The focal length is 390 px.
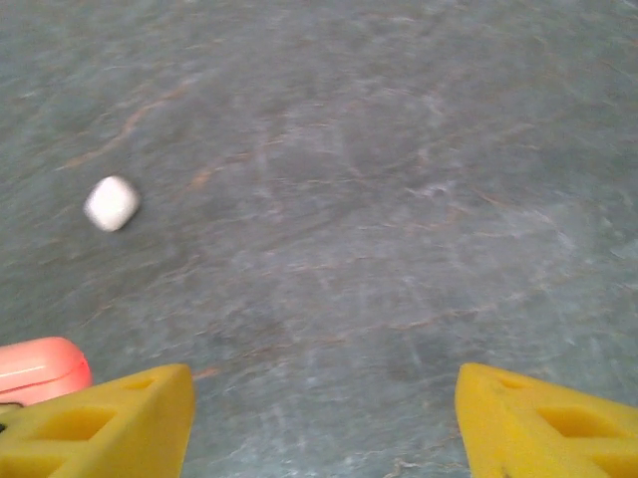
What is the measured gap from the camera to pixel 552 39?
280 millimetres

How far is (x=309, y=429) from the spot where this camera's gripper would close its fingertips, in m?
0.217

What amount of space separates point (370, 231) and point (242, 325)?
12.7 centimetres

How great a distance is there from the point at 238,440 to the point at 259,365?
2.29 inches

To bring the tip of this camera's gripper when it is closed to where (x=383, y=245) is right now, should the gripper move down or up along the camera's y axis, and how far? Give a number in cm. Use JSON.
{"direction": "up", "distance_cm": 2.8}

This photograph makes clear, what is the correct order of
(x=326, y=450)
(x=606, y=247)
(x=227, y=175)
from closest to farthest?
1. (x=606, y=247)
2. (x=326, y=450)
3. (x=227, y=175)

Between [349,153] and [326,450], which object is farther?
[349,153]

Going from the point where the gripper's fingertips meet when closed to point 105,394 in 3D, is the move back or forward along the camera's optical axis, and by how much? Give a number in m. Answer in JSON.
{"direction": "back", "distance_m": 0.020}

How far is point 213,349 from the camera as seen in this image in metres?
0.318

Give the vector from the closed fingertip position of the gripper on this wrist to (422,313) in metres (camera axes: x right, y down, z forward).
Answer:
(0.069, 0.019, 0.180)

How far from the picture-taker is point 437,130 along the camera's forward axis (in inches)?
11.58

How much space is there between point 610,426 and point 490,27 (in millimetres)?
312

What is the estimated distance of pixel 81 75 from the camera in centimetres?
43.2

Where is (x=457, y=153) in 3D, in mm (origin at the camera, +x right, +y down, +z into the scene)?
(99, -60, 286)

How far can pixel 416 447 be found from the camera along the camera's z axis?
10.17 inches

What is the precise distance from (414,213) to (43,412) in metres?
0.254

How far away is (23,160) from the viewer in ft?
1.428

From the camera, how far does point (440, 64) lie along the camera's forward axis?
30.3 centimetres

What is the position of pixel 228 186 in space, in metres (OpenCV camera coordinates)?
(-0.083, -0.043, 0.343)

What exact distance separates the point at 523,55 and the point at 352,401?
282mm

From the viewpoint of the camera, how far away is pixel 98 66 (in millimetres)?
426

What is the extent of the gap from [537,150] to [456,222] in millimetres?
74

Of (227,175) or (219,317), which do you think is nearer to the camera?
(219,317)

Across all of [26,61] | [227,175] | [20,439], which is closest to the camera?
[20,439]

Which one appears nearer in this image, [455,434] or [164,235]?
[455,434]

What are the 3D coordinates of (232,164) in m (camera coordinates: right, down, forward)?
(-0.080, -0.063, 0.346)

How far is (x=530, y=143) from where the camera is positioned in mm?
272
